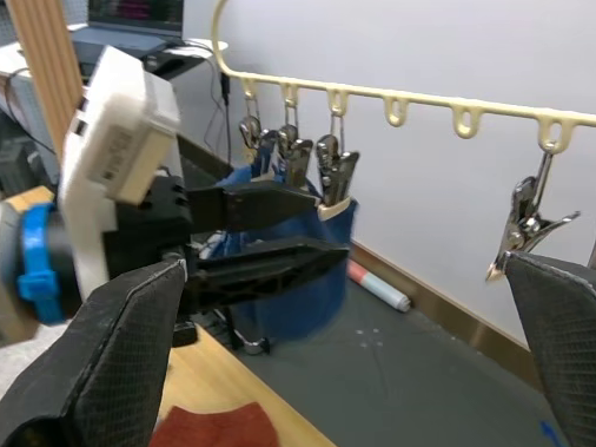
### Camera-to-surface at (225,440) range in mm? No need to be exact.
331

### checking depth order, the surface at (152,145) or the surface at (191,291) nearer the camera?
surface at (152,145)

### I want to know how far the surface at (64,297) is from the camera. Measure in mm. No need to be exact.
182

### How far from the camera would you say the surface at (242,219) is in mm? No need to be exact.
233

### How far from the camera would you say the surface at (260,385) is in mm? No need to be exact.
369

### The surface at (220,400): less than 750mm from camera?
Yes.

